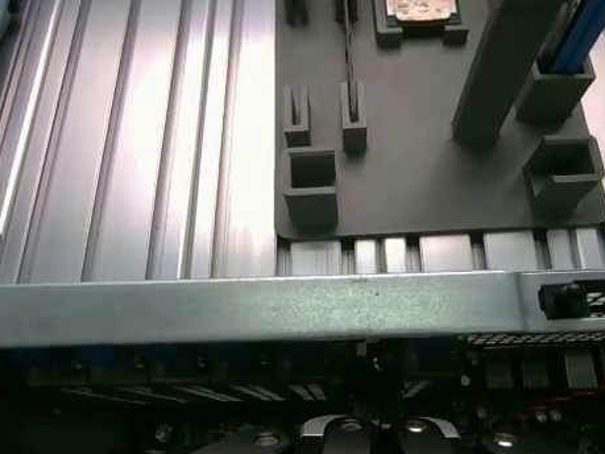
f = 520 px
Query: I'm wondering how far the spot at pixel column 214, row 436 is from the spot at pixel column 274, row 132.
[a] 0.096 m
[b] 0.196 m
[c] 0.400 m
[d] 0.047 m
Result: b
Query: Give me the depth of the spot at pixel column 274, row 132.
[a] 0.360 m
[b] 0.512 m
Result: a
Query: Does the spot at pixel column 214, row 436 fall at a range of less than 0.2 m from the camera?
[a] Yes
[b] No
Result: b
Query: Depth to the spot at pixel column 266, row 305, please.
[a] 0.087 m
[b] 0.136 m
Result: b
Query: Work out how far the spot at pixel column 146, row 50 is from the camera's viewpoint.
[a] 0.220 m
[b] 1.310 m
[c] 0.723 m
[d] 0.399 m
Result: d
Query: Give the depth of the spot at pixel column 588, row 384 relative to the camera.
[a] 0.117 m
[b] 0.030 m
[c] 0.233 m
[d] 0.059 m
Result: c
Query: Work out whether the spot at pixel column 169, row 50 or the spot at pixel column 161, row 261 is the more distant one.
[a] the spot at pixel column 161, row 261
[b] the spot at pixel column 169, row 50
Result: b
